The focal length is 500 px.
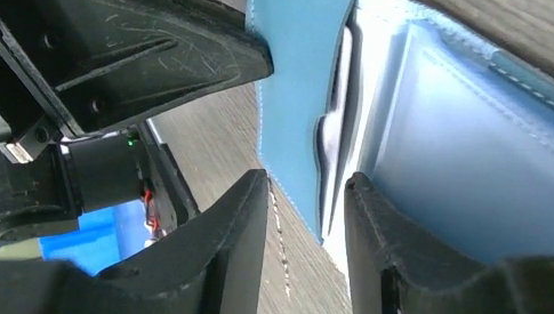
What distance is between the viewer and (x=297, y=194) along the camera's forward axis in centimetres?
18.8

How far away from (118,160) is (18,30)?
0.895ft

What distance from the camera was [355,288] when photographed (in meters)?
0.105

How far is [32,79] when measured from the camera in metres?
0.179

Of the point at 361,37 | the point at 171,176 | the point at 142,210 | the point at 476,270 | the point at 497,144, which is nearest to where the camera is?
the point at 476,270

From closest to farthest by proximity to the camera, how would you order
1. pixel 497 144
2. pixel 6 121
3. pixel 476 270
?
pixel 476 270, pixel 497 144, pixel 6 121

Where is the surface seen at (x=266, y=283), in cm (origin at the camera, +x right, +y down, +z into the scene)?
(-0.5, 6.7, 26.7)

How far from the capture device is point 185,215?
387 millimetres

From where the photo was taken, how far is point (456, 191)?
0.362 ft

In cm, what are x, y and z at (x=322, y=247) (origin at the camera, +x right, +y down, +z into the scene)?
(1.8, 3.5, 19.7)

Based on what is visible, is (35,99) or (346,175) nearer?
(346,175)

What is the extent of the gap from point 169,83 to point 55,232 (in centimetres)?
27.7

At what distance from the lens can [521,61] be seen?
93 mm

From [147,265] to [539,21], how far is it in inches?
3.24

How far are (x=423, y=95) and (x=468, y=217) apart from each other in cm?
3.0

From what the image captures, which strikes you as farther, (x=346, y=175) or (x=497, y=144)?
(x=346, y=175)

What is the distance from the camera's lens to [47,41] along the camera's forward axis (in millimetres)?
177

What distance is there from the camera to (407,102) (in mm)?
119

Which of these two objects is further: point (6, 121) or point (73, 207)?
point (73, 207)

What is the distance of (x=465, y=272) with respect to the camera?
7.4 centimetres

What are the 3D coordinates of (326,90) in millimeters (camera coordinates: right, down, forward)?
(15, -20, 147)

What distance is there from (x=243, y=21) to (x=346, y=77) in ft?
0.196

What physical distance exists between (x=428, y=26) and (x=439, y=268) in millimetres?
58
